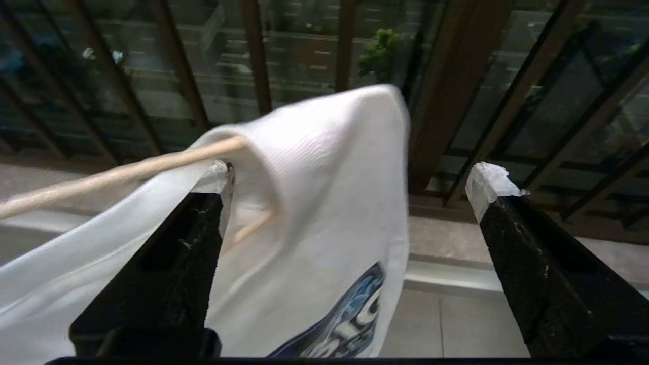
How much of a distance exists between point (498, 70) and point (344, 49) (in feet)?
0.76

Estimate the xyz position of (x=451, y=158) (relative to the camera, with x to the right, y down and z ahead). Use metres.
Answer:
(0.249, -0.049, 0.649)

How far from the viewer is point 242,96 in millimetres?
590

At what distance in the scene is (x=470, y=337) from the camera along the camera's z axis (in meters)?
0.83

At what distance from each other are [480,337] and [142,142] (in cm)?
95.0

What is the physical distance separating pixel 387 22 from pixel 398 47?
0.136 ft

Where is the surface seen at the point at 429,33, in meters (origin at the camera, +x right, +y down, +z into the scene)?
(0.146, -0.211, 0.458)

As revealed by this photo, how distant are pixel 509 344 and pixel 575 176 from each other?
0.47 metres

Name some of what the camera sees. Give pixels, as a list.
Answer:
- garment (324, 192)
- hanger wire (117, 174)

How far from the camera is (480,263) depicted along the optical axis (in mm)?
682

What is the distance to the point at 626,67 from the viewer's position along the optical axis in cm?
45.4

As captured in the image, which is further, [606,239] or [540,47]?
[606,239]

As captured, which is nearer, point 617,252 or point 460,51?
point 460,51

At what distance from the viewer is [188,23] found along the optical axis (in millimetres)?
487

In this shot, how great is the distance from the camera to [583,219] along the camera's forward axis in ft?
2.19

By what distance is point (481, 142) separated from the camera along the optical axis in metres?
0.58

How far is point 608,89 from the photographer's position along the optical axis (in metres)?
0.48

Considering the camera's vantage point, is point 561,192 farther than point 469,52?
Yes
